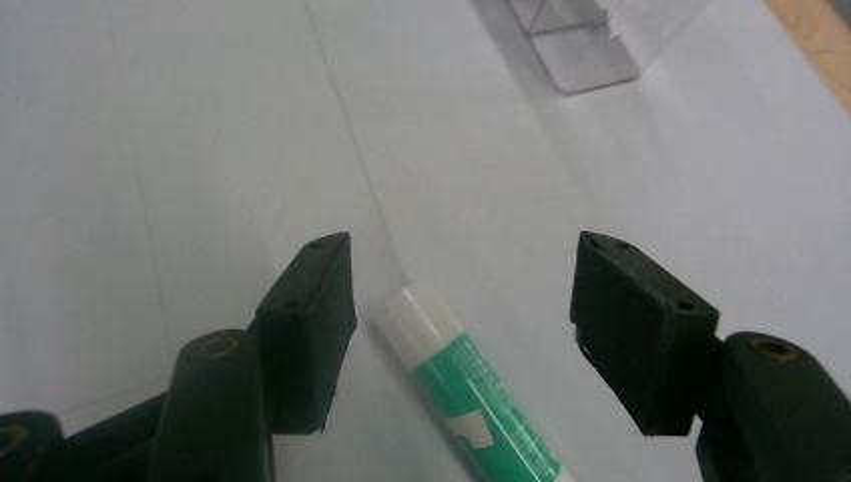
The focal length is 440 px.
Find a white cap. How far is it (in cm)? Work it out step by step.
Location: (418, 322)
Edge pixels: (398, 294), (437, 350)
Span in the image = √((437 − 398)² + (350 − 294)²) = 68 px
Physical span ≈ 2.5 cm
Distance = focal length × physical span / span in the image = 440 × 2.5 / 68 = 16.2 cm
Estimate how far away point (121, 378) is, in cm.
15.8
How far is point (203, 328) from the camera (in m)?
0.168
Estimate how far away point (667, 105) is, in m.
0.247
